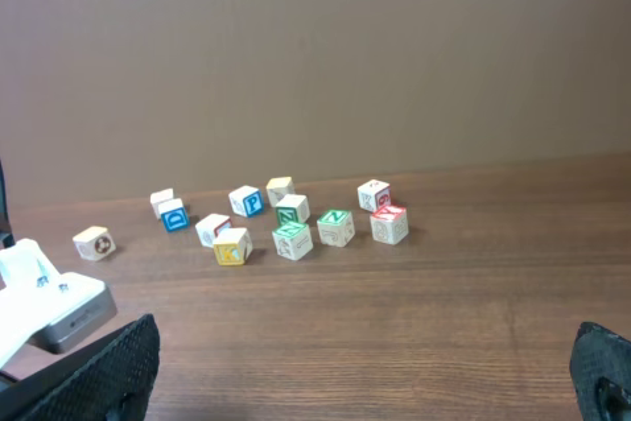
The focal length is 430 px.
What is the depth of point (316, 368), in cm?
32.6
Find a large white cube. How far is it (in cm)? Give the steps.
Pixel: (388, 219)
Edge pixels: (387, 207), (392, 243)
Apparent size = sqrt((392 - 387)**2 + (243 - 207)**2) = 36 px
Real size ~ 4.0 cm
Distance from the camera = focal length * real size / apparent size = 430 * 4.0 / 36 = 47.8 cm
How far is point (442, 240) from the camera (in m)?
0.458
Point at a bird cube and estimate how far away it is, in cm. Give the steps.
Pixel: (335, 226)
Edge pixels: (318, 228), (354, 228)
Apparent size = 354 - 318 = 36 px
Real size ~ 3.9 cm
Distance from the camera = focal length * real size / apparent size = 430 * 3.9 / 36 = 46.6 cm
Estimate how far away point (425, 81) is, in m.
0.582
